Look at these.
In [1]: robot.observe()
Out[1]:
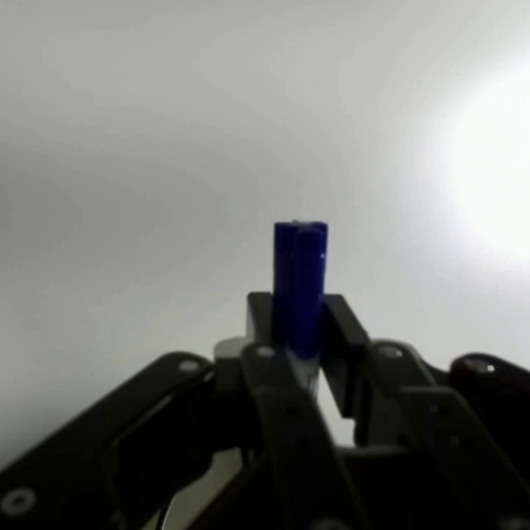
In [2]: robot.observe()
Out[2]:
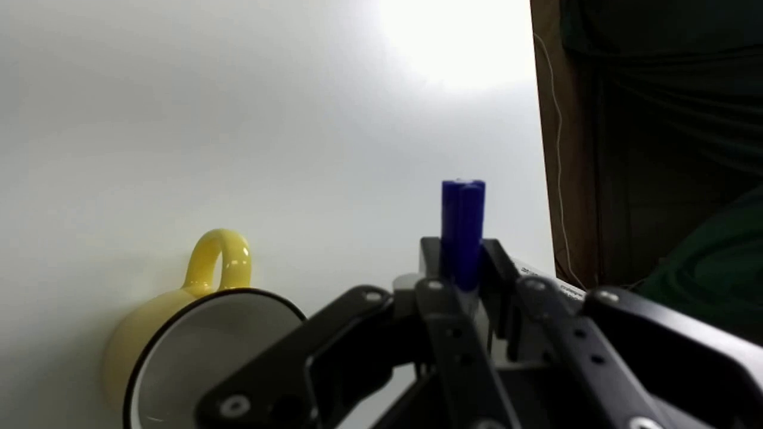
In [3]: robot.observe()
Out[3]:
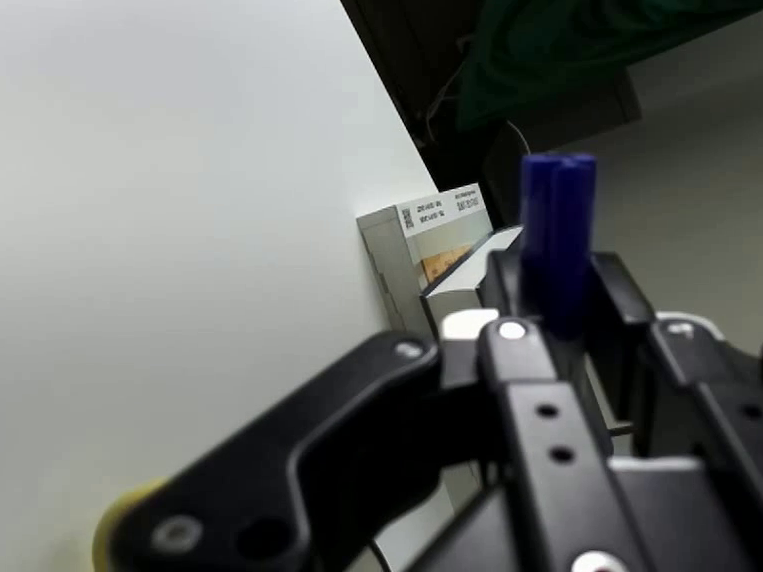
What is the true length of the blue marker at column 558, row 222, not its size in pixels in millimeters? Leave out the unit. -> 38
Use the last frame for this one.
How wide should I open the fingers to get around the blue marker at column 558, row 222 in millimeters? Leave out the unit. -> 14
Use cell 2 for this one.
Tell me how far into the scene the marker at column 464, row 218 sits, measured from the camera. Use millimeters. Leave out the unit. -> 145
